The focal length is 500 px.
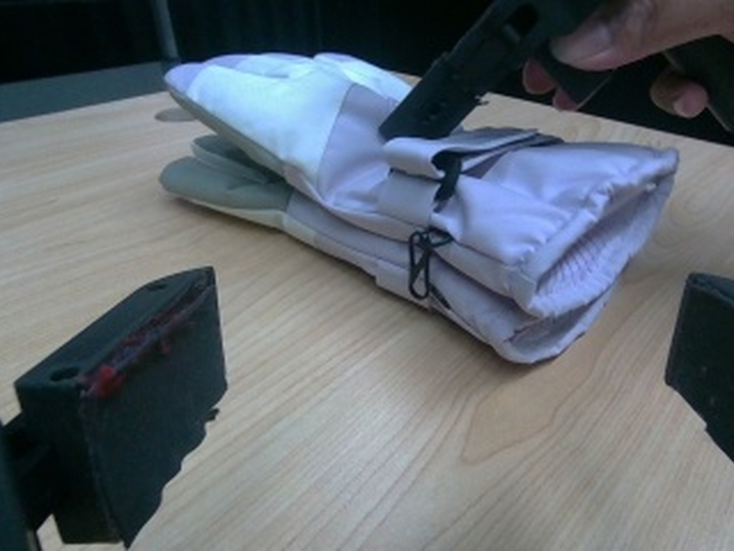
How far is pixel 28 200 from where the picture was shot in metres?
0.307

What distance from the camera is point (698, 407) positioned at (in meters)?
0.086

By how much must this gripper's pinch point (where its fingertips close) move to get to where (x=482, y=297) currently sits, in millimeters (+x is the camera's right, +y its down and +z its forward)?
(25, 0, 64)

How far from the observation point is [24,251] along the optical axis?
0.259 meters

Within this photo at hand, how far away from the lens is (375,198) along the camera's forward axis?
0.210 metres

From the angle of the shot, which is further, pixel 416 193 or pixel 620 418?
pixel 416 193

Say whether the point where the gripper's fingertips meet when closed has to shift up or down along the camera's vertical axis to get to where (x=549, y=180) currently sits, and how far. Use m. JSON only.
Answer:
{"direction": "up", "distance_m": 0.041}

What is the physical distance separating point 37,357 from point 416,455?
147 mm

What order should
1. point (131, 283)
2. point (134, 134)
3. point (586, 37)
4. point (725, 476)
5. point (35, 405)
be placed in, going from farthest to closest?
point (134, 134) → point (131, 283) → point (586, 37) → point (725, 476) → point (35, 405)

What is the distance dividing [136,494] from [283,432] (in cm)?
9.5

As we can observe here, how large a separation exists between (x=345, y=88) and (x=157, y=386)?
18.6 centimetres

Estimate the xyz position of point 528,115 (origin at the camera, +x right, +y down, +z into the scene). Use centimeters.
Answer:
(14.5, -14.3, 43.6)

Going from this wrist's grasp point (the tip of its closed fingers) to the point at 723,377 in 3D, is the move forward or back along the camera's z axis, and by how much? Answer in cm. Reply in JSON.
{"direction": "back", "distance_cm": 3.4}

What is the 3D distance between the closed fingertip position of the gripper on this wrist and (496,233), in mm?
61

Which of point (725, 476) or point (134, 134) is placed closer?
point (725, 476)

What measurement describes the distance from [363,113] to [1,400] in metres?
0.173

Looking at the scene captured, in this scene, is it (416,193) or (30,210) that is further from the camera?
(30,210)

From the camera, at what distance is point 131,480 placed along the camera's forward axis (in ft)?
0.223

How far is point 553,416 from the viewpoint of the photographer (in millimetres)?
163

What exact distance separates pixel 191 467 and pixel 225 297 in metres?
0.086

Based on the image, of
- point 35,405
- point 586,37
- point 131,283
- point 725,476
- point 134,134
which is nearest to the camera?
point 35,405

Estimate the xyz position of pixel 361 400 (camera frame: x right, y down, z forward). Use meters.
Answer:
(-0.002, 0.043, 0.171)

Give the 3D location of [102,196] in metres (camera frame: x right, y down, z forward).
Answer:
(-0.159, -0.048, 0.310)

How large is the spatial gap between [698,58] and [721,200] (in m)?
0.158

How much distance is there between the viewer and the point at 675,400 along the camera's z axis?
0.167m

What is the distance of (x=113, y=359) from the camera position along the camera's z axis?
66mm

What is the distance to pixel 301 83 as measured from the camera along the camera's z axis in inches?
9.26
